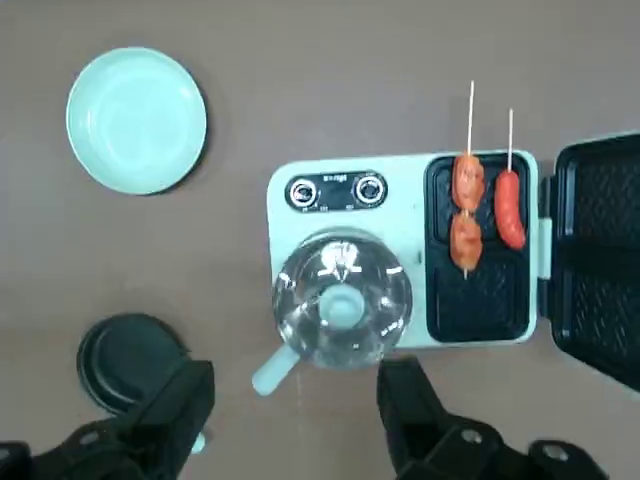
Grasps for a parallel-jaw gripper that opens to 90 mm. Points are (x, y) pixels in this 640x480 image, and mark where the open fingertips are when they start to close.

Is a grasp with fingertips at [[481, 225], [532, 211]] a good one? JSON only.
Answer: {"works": true}

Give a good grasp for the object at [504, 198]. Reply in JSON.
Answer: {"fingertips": [[484, 211], [526, 207]]}

